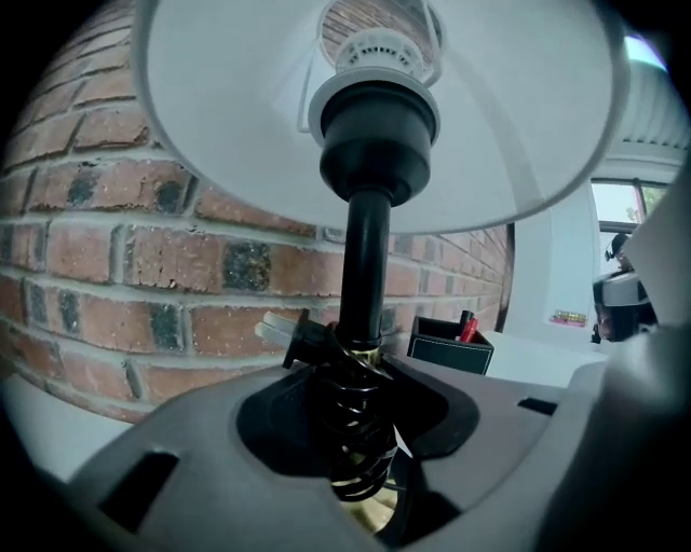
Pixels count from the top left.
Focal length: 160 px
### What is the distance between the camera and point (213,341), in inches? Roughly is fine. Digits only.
4

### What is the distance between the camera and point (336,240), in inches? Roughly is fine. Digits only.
7

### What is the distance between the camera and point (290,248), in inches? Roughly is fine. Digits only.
6

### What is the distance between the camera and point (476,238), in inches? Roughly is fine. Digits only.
17

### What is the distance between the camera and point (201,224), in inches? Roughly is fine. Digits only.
4

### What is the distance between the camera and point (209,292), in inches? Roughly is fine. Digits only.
4

